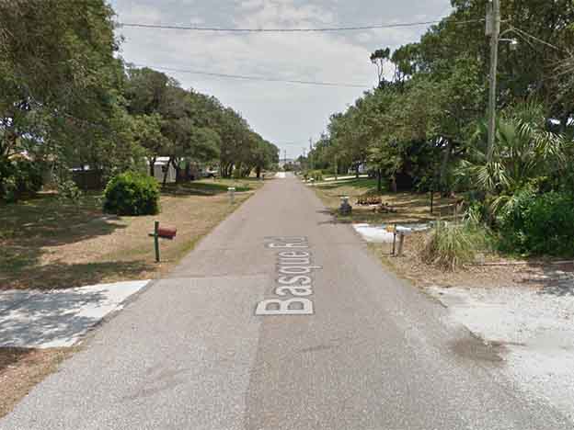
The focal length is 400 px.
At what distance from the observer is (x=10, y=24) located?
6.50 metres

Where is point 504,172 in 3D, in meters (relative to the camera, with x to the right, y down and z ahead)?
(5.03, -0.99, 9.16)

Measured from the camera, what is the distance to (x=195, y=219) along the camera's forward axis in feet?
54.1

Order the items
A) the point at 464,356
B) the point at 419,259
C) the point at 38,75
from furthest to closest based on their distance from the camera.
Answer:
1. the point at 419,259
2. the point at 38,75
3. the point at 464,356

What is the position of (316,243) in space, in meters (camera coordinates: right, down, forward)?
(0.81, 0.78, 10.67)

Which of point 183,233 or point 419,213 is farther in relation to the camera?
point 419,213

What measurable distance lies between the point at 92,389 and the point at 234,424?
1.44 metres

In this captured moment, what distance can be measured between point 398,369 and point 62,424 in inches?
115

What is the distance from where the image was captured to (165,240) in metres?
11.6

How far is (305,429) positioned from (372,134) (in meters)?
18.4

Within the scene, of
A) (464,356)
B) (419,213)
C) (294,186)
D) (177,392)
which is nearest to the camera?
(177,392)

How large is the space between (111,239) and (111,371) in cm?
888

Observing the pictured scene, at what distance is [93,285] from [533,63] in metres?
15.5

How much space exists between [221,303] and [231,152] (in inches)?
1720

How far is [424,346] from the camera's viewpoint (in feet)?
14.3

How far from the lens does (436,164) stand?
23.3 meters

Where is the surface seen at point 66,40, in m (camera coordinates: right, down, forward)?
(-4.31, -3.41, 7.75)

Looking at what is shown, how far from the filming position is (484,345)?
440cm

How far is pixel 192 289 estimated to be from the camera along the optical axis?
21.7 ft

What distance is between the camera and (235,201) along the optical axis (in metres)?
24.4

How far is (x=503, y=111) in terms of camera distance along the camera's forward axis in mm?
10282

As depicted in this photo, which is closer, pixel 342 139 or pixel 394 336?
pixel 394 336

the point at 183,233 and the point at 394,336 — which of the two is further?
the point at 183,233
